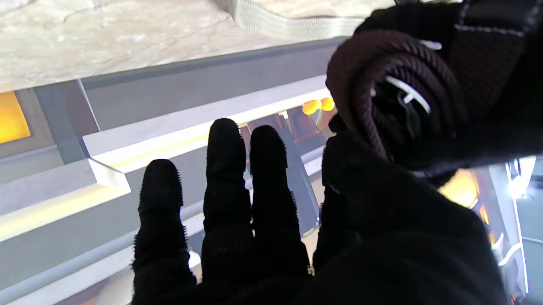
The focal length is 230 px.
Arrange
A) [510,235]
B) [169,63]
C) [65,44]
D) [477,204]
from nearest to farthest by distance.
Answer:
[65,44]
[169,63]
[477,204]
[510,235]

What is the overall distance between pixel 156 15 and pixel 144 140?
0.198m

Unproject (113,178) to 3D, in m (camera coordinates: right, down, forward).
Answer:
(-0.235, 0.039, 0.343)

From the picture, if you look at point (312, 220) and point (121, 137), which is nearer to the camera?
point (121, 137)

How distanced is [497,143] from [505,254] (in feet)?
3.593

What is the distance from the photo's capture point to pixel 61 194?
0.313m

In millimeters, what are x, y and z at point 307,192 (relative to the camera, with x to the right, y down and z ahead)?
(75, 83, 482)

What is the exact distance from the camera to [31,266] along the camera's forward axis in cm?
29.2

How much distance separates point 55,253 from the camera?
0.998 ft

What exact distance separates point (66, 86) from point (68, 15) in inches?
7.46

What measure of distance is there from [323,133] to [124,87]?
1.286ft

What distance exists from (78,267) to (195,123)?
0.869 feet

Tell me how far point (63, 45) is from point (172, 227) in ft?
0.855

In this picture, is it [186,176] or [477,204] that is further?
[477,204]

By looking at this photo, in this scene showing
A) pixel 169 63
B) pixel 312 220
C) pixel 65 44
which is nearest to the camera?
pixel 65 44

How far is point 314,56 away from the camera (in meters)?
0.552

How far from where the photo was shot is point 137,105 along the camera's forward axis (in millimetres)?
372

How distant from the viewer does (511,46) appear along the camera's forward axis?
0.370ft

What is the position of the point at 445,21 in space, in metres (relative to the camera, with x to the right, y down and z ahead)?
(0.095, -0.072, 0.125)

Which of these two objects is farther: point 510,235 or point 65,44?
point 510,235

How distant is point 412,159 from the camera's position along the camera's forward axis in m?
0.127

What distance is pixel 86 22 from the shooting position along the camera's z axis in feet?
0.701

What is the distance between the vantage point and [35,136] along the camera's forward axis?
31.0 centimetres
